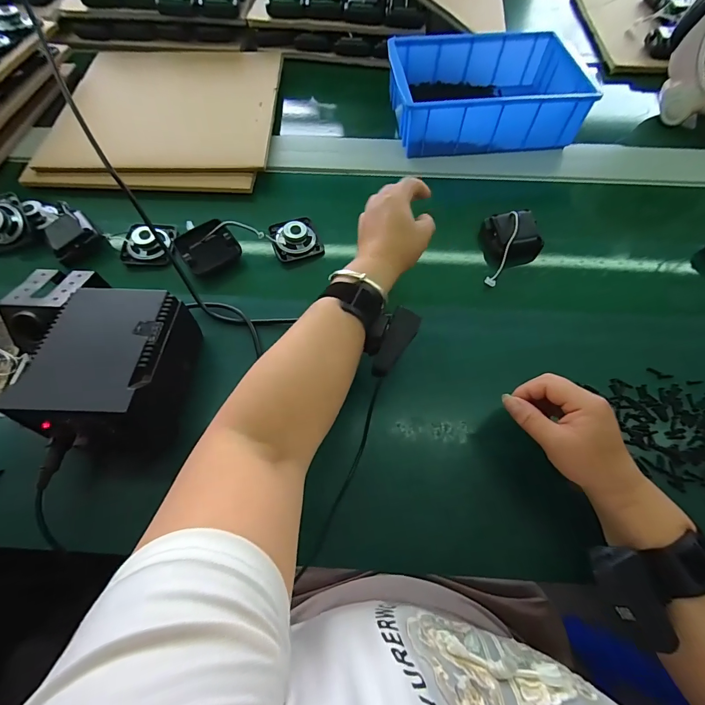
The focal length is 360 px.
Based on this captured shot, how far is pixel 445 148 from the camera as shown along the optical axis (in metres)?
0.597

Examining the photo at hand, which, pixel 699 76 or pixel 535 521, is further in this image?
pixel 699 76

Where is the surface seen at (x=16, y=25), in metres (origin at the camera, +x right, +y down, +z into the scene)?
(-0.568, -0.552, 0.614)

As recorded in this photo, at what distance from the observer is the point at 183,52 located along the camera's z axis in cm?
75.2

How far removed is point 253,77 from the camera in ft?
2.230

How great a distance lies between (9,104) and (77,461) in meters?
0.643

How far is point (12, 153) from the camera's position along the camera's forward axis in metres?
0.607

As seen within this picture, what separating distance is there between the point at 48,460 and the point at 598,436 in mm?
487

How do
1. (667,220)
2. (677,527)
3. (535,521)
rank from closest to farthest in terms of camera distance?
(677,527)
(535,521)
(667,220)

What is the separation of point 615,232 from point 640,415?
68.5cm

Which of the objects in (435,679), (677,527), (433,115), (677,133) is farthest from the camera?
(677,133)

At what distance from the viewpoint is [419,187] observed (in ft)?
1.301

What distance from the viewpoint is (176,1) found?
2.231ft

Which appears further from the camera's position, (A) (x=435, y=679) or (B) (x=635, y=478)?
(B) (x=635, y=478)

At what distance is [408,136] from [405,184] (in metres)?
0.253

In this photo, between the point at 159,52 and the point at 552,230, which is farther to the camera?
the point at 552,230

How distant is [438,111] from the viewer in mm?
536

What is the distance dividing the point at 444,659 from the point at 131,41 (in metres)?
1.104

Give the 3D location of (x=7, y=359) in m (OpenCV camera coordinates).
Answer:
(-0.399, 0.008, 0.421)

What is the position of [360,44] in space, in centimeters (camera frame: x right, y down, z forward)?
(1.6, -59.6, 70.2)

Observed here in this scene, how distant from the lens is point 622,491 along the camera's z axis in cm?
29.0

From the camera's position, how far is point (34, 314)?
0.370 meters

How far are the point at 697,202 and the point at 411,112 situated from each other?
23.95 inches
